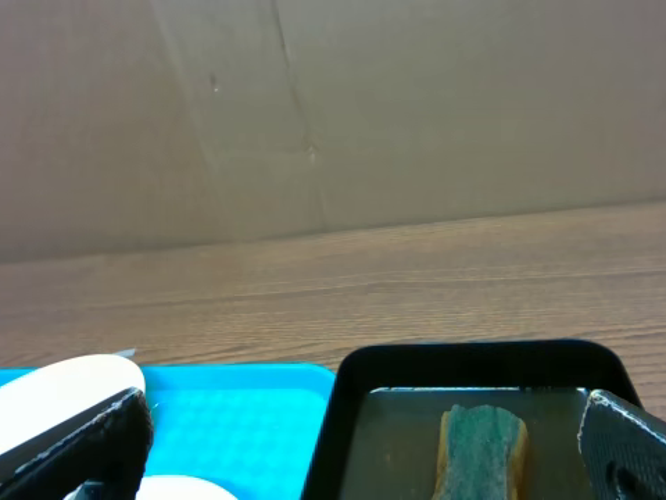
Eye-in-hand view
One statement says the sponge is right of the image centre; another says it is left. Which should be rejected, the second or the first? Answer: the second
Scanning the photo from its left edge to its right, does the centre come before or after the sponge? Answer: before
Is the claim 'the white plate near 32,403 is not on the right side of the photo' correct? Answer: yes
